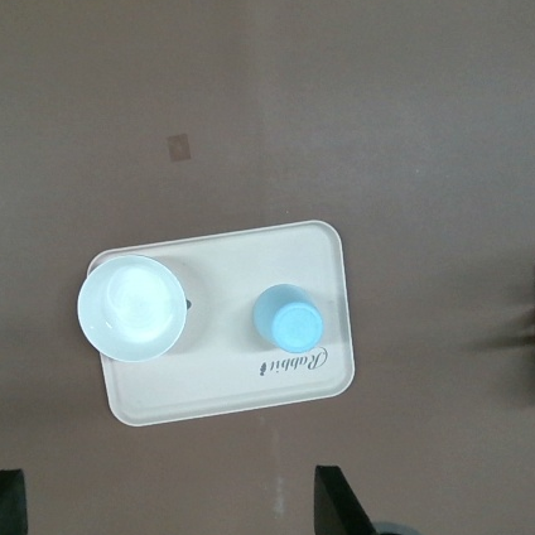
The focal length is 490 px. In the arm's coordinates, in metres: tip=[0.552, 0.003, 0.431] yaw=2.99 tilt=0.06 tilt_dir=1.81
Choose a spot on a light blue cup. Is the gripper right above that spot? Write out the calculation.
Light blue cup: at (288, 318)
Going straight down, the gripper lands at: (186, 301)
Gap right in the image ≈ 0.106 m
Gap up in the image ≈ -0.016 m
Image right, in the arm's axes = (cos(yaw), sin(yaw)) = (cos(2.99), sin(2.99)) = (-0.989, 0.151)
Image up, in the arm's axes = (-sin(yaw), cos(yaw)) = (-0.151, -0.989)
Move = gap right × image right + gap up × image up = 0.106 × (-0.989, 0.151) + (-0.016) × (-0.151, -0.989) = (-0.102, 0.032) m
Goal = tip + move = (0.552, 0.003) + (-0.102, 0.032) = (0.450, 0.035) m
Length of the move = √((-0.102)² + 0.032²) = 0.107 m
Lined up (within 0.02 m)? 0.107 ≥ 0.02, so no
